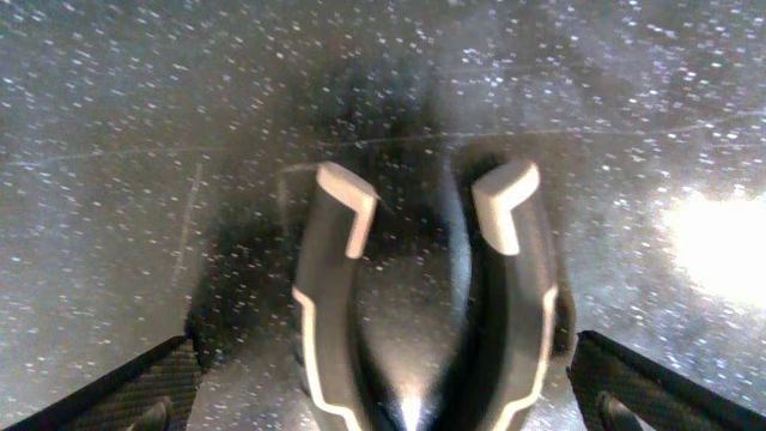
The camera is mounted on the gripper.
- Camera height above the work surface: 8.4 centimetres
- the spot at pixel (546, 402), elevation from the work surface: 0.0 centimetres
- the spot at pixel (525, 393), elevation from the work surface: 1.5 centimetres
